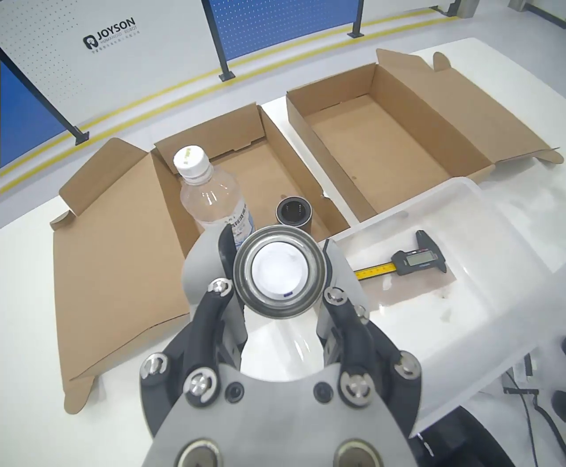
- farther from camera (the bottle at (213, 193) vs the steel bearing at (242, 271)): The bottle
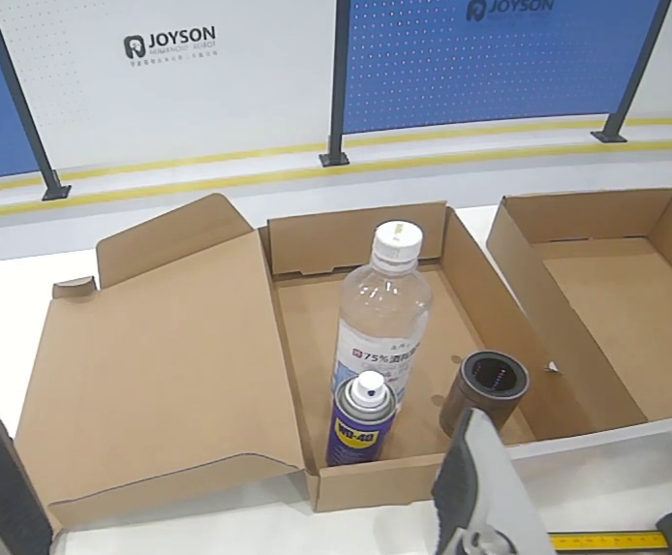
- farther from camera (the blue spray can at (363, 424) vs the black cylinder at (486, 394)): The black cylinder
